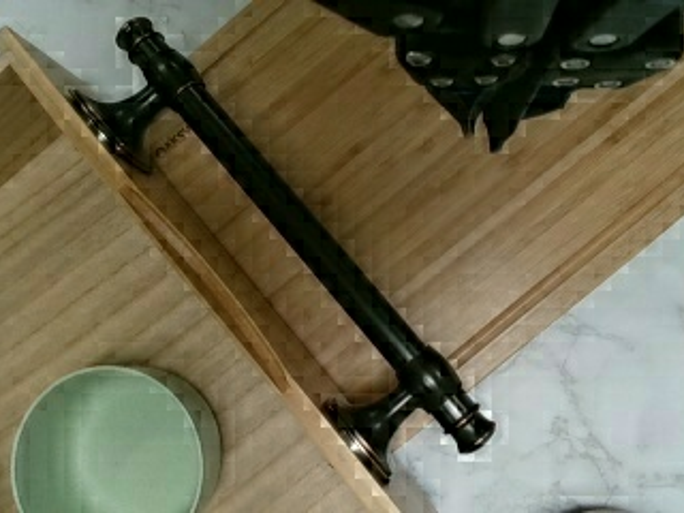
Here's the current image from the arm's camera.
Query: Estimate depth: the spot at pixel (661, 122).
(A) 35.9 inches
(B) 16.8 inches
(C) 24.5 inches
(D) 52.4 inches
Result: (B) 16.8 inches
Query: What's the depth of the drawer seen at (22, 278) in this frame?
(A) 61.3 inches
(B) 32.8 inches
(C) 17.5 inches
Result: (C) 17.5 inches
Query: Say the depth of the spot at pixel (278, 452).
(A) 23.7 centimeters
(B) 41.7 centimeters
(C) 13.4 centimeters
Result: (B) 41.7 centimeters
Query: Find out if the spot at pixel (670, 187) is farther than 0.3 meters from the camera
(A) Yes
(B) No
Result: (A) Yes
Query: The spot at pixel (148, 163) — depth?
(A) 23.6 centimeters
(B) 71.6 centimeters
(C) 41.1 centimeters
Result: (C) 41.1 centimeters
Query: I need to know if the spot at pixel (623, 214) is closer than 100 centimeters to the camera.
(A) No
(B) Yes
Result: (B) Yes
